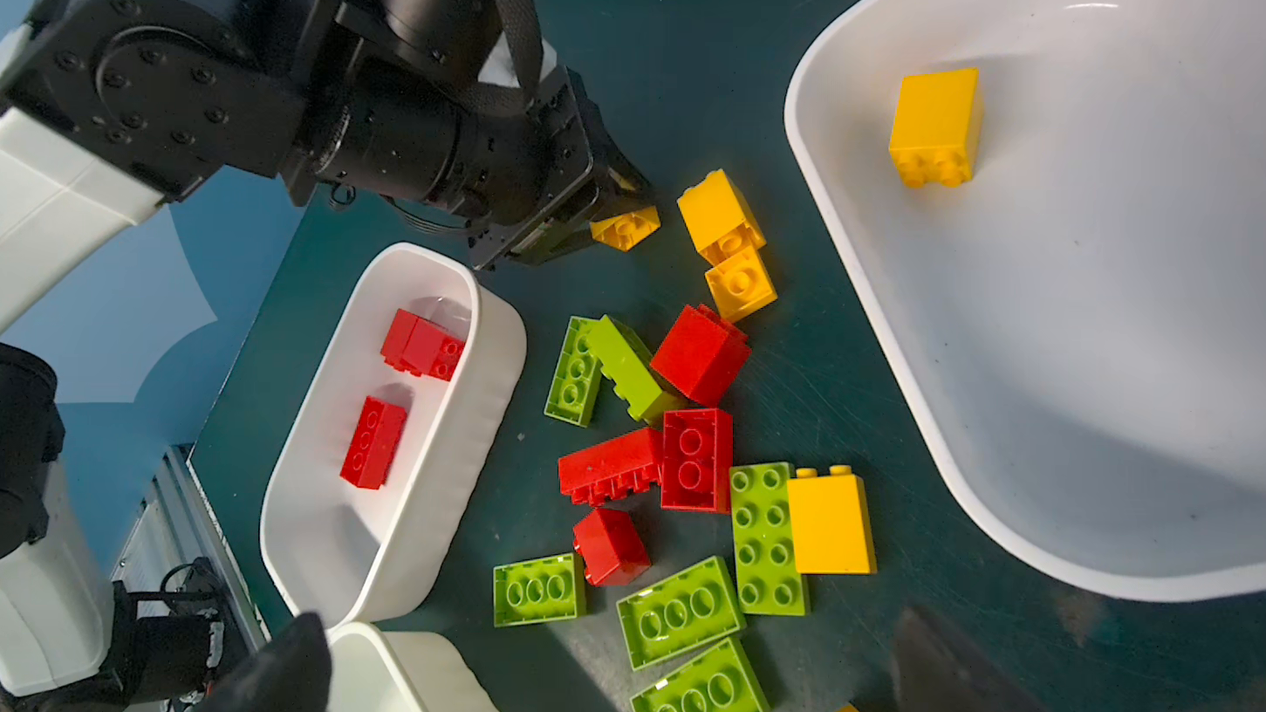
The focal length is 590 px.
> I'd like to know the width of the yellow brick at [829, 501].
(a) 2.1 cm (b) 3.2 cm
b
> If I drew a straight line from the yellow lego at [939, 112] to the lime green lego at [707, 701], how long would it be?
(a) 91.8 cm (b) 27.9 cm (c) 15.4 cm (d) 50.6 cm
b
